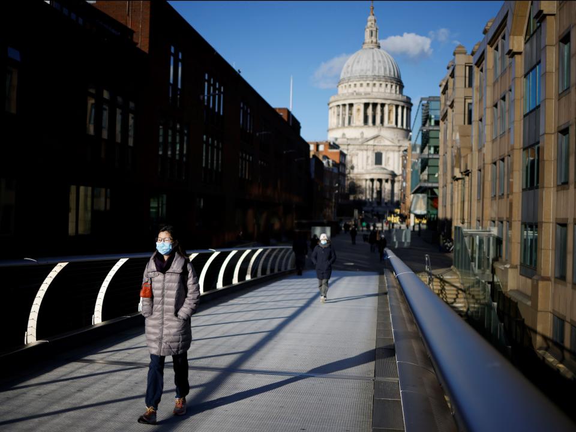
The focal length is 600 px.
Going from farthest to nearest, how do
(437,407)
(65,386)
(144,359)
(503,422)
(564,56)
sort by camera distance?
1. (564,56)
2. (144,359)
3. (65,386)
4. (437,407)
5. (503,422)

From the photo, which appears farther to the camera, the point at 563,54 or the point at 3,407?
the point at 563,54

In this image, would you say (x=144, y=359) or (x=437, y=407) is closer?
(x=437, y=407)

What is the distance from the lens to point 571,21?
53.7ft

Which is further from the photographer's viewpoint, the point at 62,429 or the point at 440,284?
the point at 440,284

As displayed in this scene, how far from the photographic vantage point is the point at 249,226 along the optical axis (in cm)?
4447

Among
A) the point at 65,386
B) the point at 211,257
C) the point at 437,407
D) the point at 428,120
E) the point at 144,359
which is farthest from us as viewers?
the point at 428,120

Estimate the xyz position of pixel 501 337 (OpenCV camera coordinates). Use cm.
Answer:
(473, 269, 1320)

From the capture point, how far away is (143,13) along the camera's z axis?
24953mm

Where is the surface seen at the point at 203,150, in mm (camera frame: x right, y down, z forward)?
(-4621, -3576, 32406)

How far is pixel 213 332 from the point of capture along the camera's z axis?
9375 mm

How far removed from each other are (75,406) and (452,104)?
44.7 metres

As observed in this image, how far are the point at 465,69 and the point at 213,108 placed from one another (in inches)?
774

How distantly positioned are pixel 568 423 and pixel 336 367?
5793mm

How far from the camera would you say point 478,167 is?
1294 inches

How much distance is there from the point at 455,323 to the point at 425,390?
1.99 ft

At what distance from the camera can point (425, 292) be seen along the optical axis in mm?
4293

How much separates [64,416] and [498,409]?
4.43m

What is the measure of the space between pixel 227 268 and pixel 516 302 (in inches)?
456

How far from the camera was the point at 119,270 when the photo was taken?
31.2 feet

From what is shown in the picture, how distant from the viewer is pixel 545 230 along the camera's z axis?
59.3 feet

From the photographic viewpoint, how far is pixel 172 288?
5.25 metres

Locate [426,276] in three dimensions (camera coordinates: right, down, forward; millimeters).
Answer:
(6457, 2843, 27797)
